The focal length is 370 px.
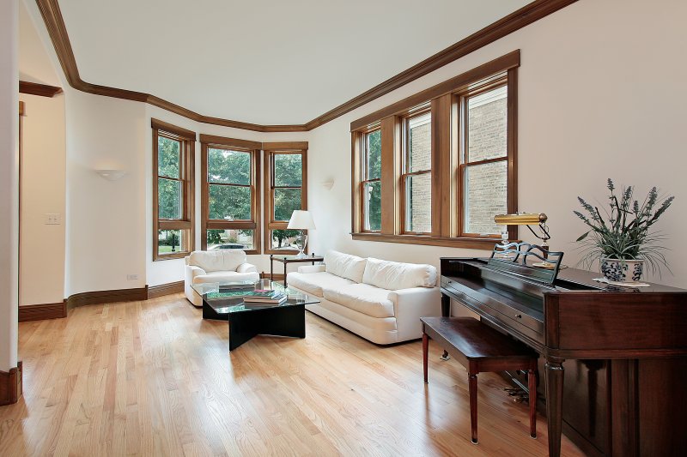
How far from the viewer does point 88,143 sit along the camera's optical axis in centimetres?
507

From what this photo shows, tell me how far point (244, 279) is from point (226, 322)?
2.58ft

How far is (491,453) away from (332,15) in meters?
3.45

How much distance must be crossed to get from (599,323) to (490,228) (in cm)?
205

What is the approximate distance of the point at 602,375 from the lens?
6.12 ft

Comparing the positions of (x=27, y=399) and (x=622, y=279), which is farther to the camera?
(x=27, y=399)

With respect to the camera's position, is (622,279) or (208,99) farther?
(208,99)

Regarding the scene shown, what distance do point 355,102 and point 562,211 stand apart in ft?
11.2

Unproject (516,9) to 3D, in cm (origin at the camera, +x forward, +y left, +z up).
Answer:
(313, -146, 185)

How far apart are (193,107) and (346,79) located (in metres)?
2.69

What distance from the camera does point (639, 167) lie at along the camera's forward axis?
2.46 m

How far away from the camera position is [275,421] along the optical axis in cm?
223

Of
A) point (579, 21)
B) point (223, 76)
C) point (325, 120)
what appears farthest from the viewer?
point (325, 120)

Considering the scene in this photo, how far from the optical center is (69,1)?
3100 mm

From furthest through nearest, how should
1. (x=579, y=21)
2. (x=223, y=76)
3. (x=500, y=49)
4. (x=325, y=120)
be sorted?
1. (x=325, y=120)
2. (x=223, y=76)
3. (x=500, y=49)
4. (x=579, y=21)

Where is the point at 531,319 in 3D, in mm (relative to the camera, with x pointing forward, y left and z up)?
(1886, -952, -462)

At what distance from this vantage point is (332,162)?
6.21 metres

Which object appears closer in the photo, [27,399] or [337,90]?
[27,399]

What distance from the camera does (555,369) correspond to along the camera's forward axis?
1736 millimetres

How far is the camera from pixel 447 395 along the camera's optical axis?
2.56 m

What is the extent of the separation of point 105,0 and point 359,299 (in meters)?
3.43

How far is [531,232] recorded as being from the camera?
10.4 ft

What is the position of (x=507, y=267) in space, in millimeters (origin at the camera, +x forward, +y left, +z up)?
(2641, -1162, -275)
